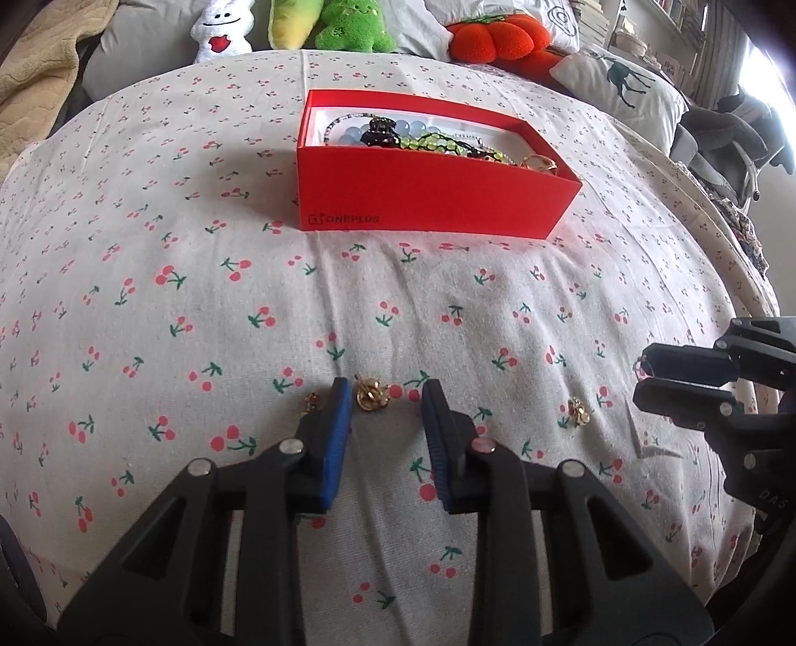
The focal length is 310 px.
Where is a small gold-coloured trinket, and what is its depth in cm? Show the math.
Position in the image: (371, 393)
Edge pixels: (371, 377), (373, 410)
Size in the image = √((373 - 371)² + (410 - 377)²) = 33 px
True size ≈ 1.3 cm
Depth = focal length · true size / size in the image = 310 · 1.3 / 33 = 12.2 cm
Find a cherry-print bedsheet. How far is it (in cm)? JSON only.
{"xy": [172, 319], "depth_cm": 11.6}
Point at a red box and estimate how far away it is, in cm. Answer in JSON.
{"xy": [349, 187], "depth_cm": 14.8}
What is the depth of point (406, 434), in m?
0.11
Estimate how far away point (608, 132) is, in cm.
39.6
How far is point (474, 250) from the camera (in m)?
0.17
